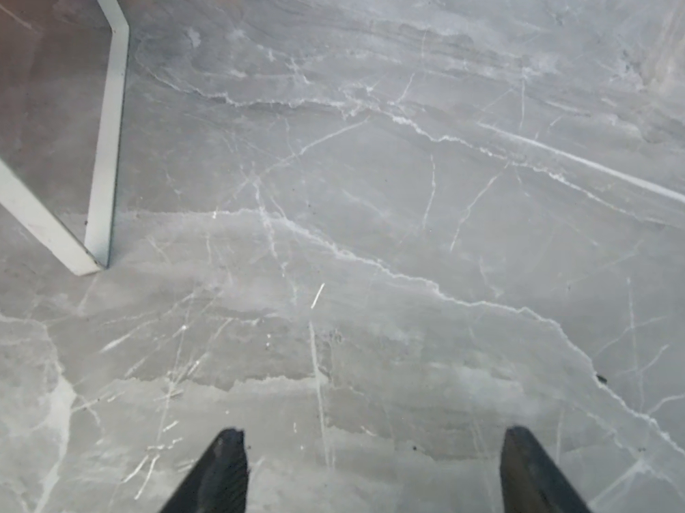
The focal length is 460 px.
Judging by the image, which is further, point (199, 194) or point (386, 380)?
point (199, 194)

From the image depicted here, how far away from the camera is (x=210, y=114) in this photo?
0.28 meters

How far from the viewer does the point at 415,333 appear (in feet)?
0.63

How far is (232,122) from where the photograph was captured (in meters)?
0.27

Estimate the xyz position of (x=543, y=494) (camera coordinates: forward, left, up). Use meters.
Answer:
(0.078, -0.033, -0.035)

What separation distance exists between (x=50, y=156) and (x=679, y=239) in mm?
331

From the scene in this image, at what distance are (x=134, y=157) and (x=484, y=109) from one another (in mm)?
200

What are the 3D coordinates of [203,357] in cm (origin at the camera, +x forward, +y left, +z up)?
(19.9, 5.5, -3.7)

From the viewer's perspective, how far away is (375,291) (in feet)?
0.67

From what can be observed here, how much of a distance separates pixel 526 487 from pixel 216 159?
21.9 cm

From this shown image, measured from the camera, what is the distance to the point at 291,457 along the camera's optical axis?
17.6 cm

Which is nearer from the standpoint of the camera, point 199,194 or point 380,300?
point 380,300

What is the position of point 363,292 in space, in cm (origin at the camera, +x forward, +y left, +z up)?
(20.4, -1.0, -1.4)

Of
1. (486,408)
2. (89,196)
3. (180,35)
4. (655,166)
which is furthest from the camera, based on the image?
(180,35)

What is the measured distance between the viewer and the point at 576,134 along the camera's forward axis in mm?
236

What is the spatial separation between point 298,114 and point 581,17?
0.21 m

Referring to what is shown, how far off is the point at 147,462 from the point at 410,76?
226 mm

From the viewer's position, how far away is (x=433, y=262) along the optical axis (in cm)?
20.8

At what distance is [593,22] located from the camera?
0.28 m

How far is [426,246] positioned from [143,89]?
0.686 ft

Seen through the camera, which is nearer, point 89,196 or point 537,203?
point 537,203

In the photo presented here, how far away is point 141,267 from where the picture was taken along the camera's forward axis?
0.23 metres

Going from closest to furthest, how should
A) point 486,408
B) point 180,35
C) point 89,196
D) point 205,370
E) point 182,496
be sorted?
point 182,496, point 486,408, point 205,370, point 89,196, point 180,35
